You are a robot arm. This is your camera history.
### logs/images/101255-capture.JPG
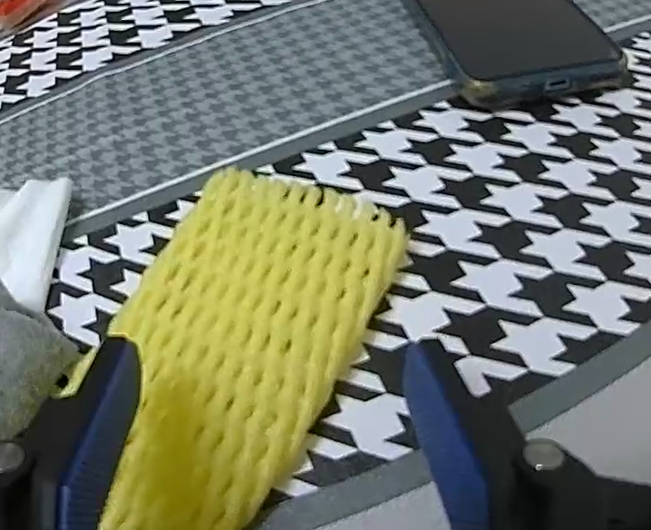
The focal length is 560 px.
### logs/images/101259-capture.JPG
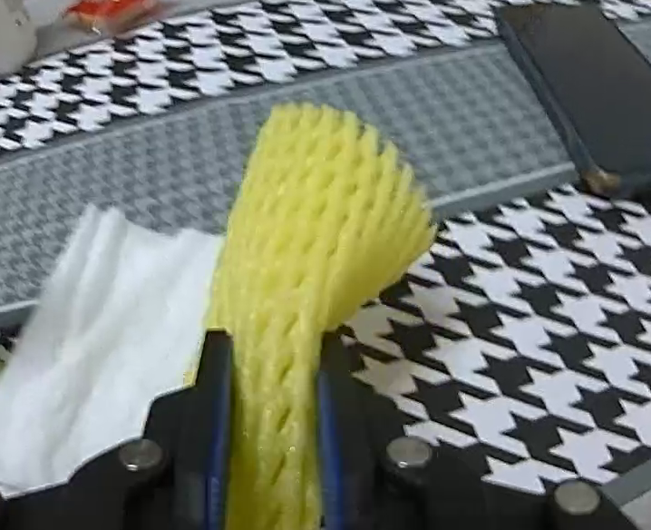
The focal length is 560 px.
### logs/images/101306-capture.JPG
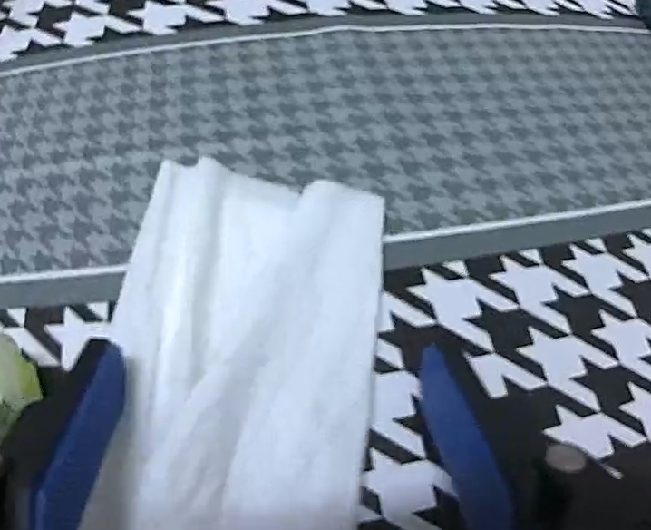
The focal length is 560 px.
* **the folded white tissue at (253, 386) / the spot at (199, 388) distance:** 0.5 inches
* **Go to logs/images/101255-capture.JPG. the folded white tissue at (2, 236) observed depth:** 7.1 inches
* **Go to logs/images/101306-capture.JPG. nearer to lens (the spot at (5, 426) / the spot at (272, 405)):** The spot at (5, 426)
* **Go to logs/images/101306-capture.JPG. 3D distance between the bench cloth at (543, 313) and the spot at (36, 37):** 9.0 inches
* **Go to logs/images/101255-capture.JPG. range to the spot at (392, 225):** 6.9 inches
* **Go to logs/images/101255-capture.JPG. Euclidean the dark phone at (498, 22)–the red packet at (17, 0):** 12.8 inches
